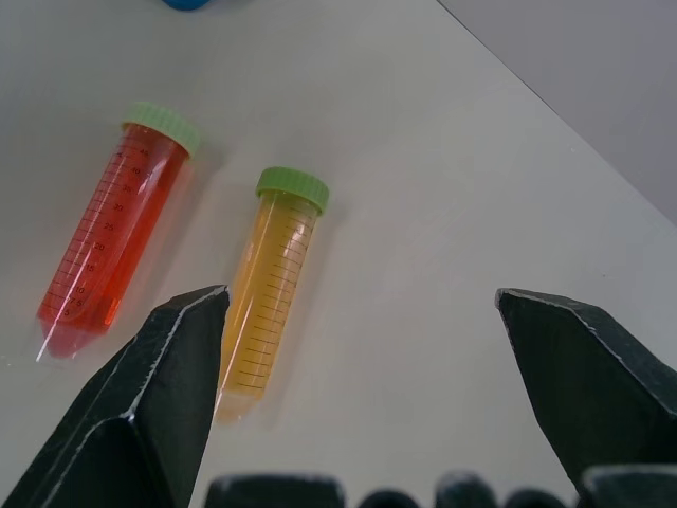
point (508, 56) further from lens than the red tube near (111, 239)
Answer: yes
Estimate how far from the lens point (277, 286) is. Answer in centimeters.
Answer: 19.5 cm
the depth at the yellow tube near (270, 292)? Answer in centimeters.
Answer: 19.3 cm
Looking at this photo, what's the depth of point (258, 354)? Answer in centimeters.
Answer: 19.0 cm
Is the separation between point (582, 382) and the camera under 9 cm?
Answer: yes
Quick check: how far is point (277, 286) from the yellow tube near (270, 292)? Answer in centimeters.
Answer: 0.5 cm
